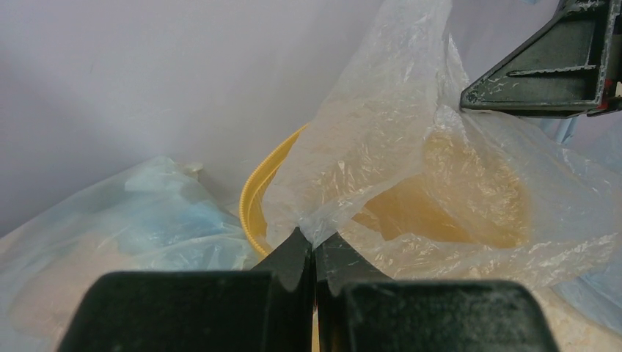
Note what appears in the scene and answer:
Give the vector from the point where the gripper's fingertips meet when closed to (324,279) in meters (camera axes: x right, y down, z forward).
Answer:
(0.002, 0.005, -0.075)

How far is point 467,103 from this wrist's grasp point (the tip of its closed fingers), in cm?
15.2

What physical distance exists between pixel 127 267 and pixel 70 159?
0.258 metres

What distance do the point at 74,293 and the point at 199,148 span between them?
1.001 feet

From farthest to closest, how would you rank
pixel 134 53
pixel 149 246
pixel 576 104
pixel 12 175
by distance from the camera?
pixel 12 175, pixel 134 53, pixel 149 246, pixel 576 104

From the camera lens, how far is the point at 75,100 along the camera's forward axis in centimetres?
44.5

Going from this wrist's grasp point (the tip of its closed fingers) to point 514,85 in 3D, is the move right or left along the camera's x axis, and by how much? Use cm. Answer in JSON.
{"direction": "right", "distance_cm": 14.0}

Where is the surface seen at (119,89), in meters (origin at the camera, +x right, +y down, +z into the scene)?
(-0.288, -0.126, 0.458)

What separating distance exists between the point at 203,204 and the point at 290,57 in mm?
281

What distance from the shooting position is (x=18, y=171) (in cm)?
47.8

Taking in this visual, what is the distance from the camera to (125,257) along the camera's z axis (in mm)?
368

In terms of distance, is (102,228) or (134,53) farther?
(134,53)

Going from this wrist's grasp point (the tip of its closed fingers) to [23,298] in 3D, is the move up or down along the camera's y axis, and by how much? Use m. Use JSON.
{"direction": "down", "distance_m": 0.109}

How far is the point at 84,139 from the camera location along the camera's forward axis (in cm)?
48.5

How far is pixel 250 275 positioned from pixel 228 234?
0.387 metres

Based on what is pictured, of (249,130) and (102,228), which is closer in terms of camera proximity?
(102,228)

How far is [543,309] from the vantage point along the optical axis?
529 millimetres

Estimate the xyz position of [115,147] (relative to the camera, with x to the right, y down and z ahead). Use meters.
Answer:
(-0.329, -0.046, 0.515)

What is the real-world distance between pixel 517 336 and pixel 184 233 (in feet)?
1.361

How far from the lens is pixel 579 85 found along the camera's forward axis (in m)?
0.204

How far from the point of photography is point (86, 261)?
363mm

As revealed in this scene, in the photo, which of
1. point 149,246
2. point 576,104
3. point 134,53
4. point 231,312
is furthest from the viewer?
point 134,53

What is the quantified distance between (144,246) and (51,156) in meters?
0.250

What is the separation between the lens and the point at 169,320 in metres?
0.031

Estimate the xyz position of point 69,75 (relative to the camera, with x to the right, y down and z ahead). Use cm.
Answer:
(-33.2, -13.6, 42.1)

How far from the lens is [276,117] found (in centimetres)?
60.2

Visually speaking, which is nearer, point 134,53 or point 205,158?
point 134,53
